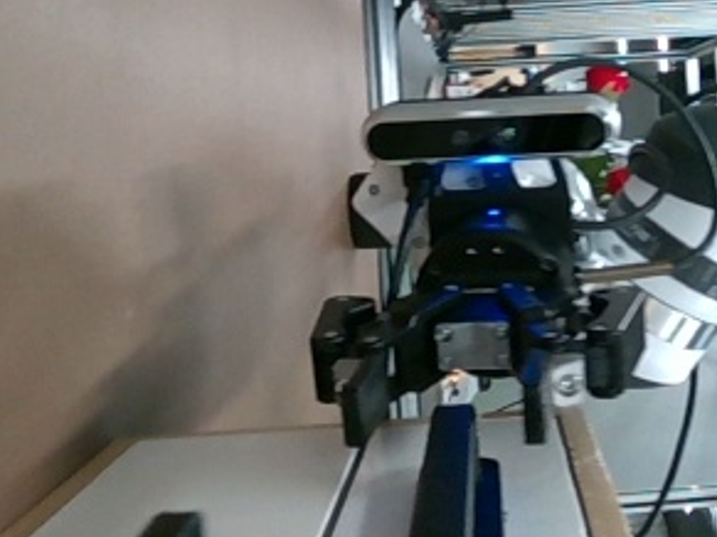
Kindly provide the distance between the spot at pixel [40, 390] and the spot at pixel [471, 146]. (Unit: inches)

The distance is about 9.1 inches.

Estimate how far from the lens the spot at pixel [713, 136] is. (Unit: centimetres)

That's 57.6 centimetres.

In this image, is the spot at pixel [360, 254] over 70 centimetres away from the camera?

Yes

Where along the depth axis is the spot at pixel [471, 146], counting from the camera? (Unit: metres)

0.488 metres.

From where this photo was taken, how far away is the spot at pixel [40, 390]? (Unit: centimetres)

Estimated at 38.5 centimetres.

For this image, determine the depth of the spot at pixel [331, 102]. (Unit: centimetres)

I'd say 110.6 centimetres.

